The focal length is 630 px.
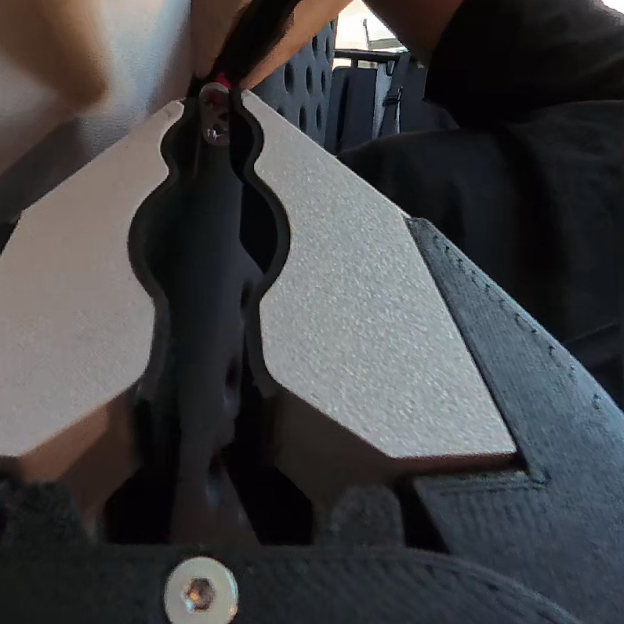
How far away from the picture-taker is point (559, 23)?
0.408 metres

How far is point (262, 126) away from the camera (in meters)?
0.113

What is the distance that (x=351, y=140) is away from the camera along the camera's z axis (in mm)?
1530

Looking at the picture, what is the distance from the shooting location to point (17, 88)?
106 millimetres

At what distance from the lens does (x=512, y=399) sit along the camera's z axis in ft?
0.256

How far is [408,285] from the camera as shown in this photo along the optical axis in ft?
0.289

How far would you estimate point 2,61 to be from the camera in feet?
0.333

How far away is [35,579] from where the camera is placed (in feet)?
0.182
